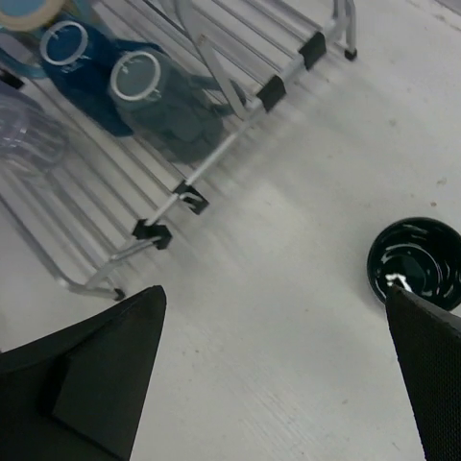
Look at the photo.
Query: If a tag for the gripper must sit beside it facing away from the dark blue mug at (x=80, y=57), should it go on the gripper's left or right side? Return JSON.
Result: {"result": "right"}
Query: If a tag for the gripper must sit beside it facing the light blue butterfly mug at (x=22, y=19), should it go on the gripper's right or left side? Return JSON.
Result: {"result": "left"}
